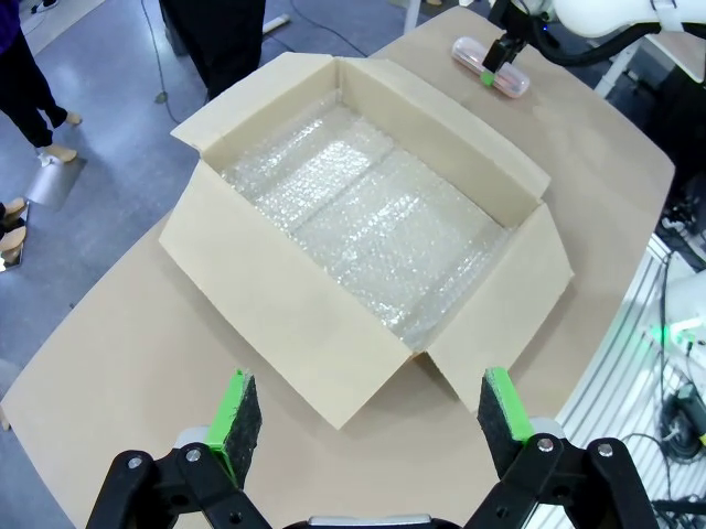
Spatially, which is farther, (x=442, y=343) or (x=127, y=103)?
(x=127, y=103)

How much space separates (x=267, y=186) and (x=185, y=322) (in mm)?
219

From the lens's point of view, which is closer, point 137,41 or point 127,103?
point 127,103

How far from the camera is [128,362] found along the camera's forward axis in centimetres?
46.1

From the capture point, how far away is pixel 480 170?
507 mm

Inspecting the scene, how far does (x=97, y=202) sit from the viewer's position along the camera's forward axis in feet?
5.006

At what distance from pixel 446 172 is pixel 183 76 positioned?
6.017 ft

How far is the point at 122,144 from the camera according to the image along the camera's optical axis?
1.636m

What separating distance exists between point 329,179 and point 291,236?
0.097 meters

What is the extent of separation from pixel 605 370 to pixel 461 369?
429mm

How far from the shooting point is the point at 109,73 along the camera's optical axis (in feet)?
5.964

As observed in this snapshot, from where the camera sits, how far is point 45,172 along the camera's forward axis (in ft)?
5.076

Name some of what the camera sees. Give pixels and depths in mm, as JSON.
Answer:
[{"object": "bubble wrap", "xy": [363, 209], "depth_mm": 544}, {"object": "box", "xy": [277, 299], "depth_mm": 433}]

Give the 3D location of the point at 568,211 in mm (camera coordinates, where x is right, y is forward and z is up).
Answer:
(345, 573, 96)

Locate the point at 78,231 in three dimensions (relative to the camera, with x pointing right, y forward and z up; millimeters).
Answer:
(-1208, 1471, 171)

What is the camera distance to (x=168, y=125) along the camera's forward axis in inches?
66.36

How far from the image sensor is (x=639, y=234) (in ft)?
1.869

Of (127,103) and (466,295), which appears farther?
(127,103)
